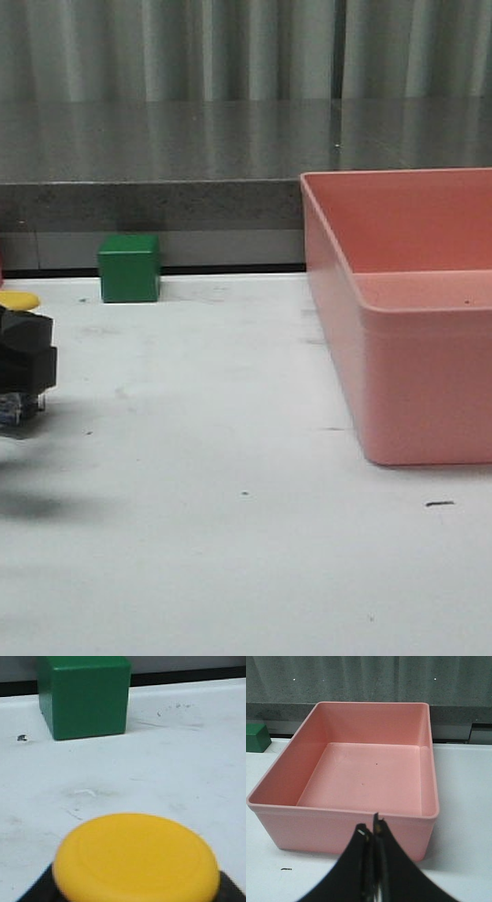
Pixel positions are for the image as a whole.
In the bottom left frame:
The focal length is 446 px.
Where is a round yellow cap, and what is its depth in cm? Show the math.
Pixel: (135, 867)
Edge pixels: (53, 871), (219, 871)
Size in pixels = 219 - 53 = 166 px
True size ≈ 3.9 cm
Depth = focal length · true size / size in pixels = 446 · 3.9 / 166 = 10.5 cm
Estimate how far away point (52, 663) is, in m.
0.260
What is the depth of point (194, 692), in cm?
36.2
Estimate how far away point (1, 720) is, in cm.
29.8
